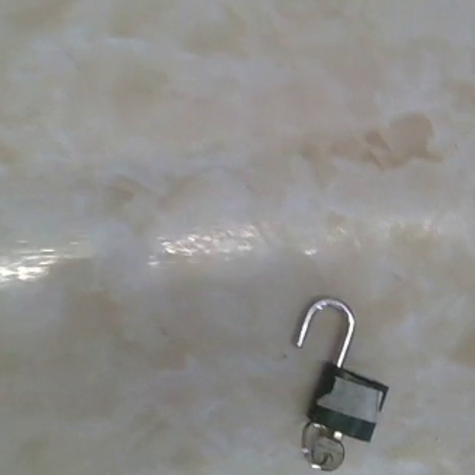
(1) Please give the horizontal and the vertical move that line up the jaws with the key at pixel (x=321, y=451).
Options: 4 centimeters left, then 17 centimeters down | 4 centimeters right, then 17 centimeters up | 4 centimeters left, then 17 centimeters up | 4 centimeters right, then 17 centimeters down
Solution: 4 centimeters right, then 17 centimeters down
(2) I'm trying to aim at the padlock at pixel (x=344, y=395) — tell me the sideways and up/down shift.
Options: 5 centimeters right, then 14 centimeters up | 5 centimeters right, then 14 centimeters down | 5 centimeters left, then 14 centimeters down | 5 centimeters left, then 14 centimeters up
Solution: 5 centimeters right, then 14 centimeters down
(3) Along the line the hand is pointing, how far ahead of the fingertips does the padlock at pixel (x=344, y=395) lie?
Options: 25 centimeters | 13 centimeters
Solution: 13 centimeters
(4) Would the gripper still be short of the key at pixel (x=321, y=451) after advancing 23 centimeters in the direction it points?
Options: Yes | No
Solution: No
